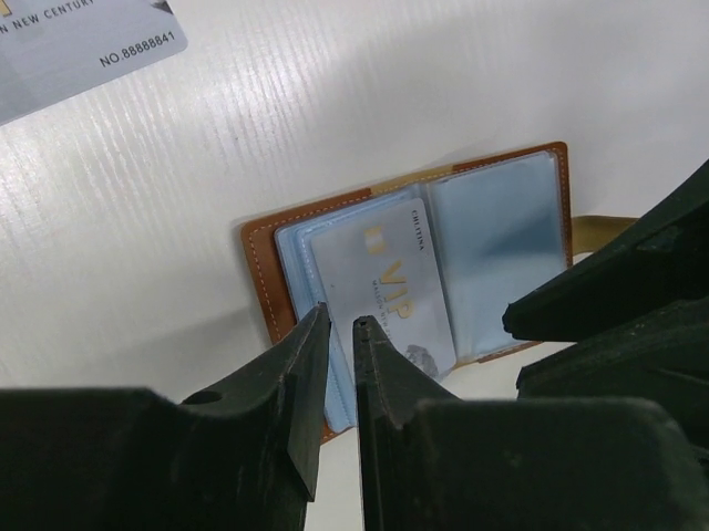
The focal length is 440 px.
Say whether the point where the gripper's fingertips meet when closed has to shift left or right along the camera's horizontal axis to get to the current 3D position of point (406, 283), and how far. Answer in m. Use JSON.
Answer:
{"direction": "right", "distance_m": 0.028}

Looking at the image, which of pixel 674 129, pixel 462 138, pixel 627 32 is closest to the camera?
pixel 462 138

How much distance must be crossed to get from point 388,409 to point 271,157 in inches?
4.80

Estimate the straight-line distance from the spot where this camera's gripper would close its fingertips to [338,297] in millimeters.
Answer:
32

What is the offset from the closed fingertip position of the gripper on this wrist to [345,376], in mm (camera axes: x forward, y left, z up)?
(35, -1, -26)

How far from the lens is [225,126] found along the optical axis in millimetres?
155

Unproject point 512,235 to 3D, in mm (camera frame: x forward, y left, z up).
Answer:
(219, -78, 18)

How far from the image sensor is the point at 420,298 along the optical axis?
199 mm

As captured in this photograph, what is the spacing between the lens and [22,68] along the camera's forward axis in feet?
0.413

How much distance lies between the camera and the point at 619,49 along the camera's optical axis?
0.245 metres

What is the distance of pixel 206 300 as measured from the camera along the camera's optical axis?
0.163m

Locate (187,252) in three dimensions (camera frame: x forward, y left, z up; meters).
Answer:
(0.157, 0.062, 0.007)

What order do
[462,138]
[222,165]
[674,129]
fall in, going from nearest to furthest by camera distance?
[222,165] < [462,138] < [674,129]

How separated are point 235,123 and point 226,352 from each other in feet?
0.286

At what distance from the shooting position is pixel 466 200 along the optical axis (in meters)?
0.201

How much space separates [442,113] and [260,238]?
0.101 m

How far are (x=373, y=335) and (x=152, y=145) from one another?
0.324ft

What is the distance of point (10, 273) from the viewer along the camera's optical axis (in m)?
0.134

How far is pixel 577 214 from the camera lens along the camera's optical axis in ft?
0.836

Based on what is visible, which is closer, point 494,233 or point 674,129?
point 494,233

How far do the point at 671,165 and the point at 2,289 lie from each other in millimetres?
369

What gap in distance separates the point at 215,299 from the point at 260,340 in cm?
2.5

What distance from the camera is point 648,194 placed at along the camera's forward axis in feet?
0.936

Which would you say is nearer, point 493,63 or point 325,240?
point 325,240

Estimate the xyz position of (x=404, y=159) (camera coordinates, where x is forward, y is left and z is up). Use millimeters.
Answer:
(193, -21, 49)

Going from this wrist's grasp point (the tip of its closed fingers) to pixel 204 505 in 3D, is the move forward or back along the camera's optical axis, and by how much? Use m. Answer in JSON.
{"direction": "back", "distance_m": 0.102}

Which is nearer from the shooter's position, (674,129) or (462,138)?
(462,138)
